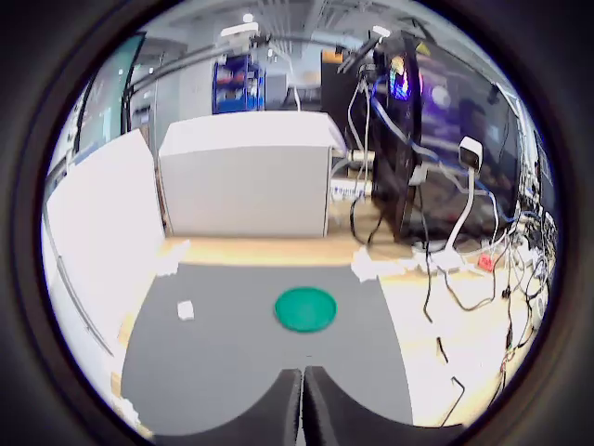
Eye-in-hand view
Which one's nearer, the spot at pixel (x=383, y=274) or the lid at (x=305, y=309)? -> The lid at (x=305, y=309) sits closer.
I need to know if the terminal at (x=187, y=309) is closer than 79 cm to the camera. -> Yep.
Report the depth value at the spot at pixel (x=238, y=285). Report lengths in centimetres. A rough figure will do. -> Roughly 40 cm from the viewpoint.
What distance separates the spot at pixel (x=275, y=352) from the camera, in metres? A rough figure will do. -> Roughly 0.29 m.
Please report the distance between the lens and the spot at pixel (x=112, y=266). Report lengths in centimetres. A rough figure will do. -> It's about 29 cm away.
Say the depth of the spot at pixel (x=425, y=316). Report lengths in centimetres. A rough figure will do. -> Around 33 cm.
